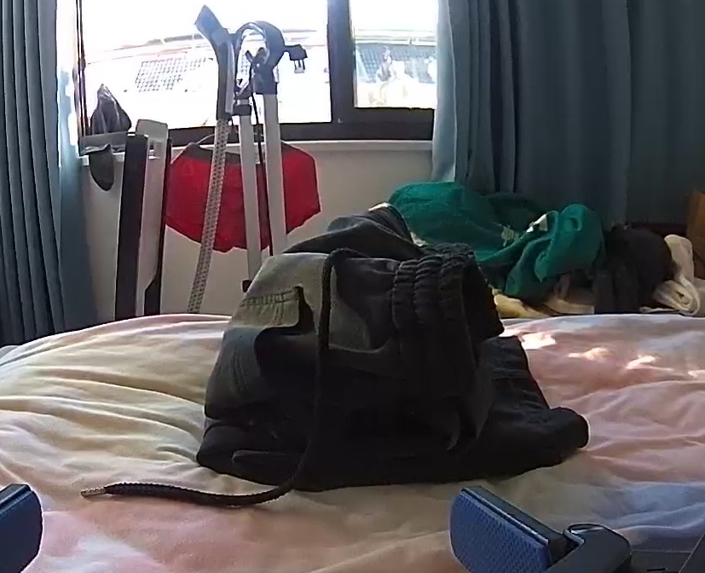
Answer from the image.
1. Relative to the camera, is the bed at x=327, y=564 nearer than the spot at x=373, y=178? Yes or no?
Yes.
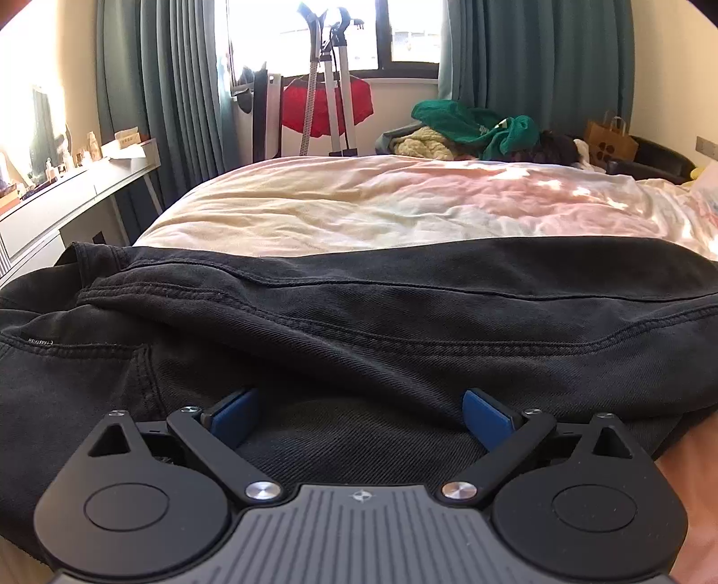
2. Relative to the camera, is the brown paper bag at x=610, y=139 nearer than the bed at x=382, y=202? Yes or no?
No.
